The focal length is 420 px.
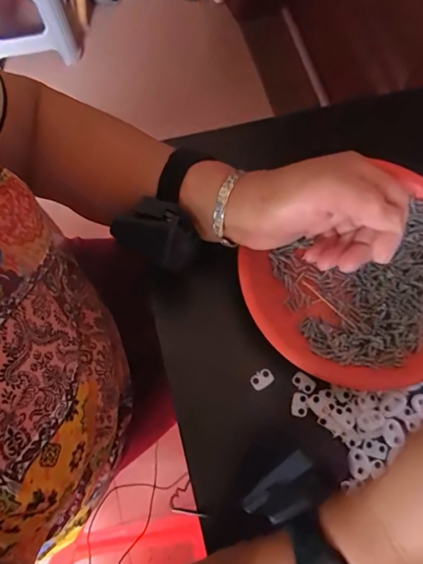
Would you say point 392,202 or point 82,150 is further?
point 82,150

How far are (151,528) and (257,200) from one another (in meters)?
0.812

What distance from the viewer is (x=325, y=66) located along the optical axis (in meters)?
1.453

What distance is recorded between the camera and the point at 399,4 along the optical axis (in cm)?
117.0

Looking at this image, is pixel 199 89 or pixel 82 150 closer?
pixel 82 150

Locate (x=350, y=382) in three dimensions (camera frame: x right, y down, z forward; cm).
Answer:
(10.5, 7.8, 33.0)

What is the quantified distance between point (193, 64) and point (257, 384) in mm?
1409

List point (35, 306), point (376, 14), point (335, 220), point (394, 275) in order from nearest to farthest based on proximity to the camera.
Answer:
1. point (35, 306)
2. point (335, 220)
3. point (394, 275)
4. point (376, 14)

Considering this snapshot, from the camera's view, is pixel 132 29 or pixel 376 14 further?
pixel 132 29

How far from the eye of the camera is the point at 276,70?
1540 mm

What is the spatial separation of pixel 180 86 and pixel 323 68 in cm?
47.3

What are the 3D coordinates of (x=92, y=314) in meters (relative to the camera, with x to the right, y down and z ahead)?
(-0.109, 0.031, 0.375)

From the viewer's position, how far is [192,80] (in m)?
1.483

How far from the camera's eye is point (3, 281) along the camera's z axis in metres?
0.247

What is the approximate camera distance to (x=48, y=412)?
249 millimetres

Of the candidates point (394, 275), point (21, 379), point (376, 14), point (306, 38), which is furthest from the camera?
point (306, 38)

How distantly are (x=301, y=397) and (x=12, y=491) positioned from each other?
22.6 cm

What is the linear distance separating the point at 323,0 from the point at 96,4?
72.3 cm

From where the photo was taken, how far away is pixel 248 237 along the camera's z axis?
0.311 m

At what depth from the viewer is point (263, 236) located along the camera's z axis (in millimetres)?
308

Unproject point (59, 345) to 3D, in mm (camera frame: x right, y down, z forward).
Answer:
(-106, 45, 280)

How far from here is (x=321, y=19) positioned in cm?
136.0

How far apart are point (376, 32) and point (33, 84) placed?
1226mm
